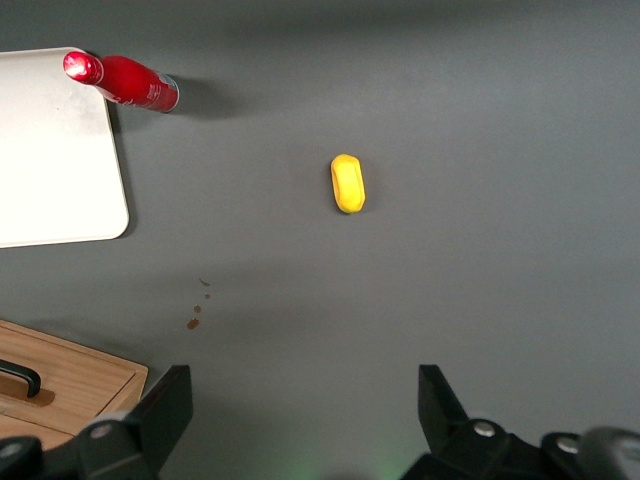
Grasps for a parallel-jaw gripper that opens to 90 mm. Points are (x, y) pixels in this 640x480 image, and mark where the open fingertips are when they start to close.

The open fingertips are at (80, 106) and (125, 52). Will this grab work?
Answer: Yes

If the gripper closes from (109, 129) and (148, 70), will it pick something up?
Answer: No

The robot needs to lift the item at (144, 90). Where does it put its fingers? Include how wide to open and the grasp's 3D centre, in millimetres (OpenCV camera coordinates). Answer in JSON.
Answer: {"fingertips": [[100, 101], [111, 52]], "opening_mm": 50, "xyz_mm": [-223, -167, 389]}

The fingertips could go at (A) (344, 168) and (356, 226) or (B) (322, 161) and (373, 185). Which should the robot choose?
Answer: B

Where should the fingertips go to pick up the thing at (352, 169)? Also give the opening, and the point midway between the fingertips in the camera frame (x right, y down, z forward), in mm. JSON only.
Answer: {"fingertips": [[326, 186], [368, 179]], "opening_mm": 61, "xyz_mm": [32, -83, 554]}

